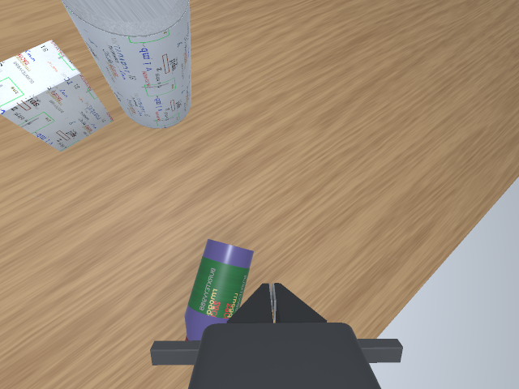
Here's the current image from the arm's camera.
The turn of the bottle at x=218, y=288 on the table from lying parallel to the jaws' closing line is 75 deg.
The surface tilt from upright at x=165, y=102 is 0 deg.
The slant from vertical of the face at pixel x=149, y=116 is 0 deg.
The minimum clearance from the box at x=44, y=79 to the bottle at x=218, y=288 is 0.140 m.
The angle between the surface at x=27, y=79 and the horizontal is 0 deg.
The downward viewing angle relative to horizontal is 72 deg.
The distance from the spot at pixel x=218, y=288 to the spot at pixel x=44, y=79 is 0.183 m.
